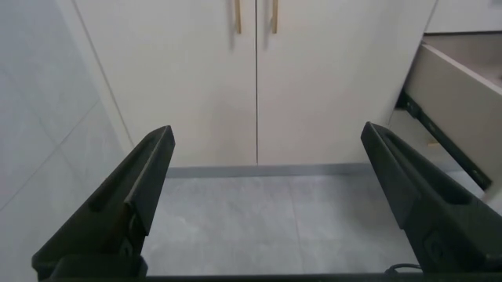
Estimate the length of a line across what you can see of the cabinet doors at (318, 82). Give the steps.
Real span ≈ 40.2 cm
Edges: (256, 82), (403, 82)
Apparent span = 403 - 256 = 147 px
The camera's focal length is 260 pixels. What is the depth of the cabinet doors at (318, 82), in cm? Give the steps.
Depth = focal length * real span / apparent span = 260 * 40.2 / 147 = 71.1 cm
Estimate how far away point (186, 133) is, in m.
0.813
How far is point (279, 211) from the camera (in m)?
0.902
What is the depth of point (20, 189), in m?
0.473
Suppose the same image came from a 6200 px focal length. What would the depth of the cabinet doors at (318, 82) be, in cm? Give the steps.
Depth = focal length * real span / apparent span = 6200 * 40.2 / 147 = 1695.5 cm
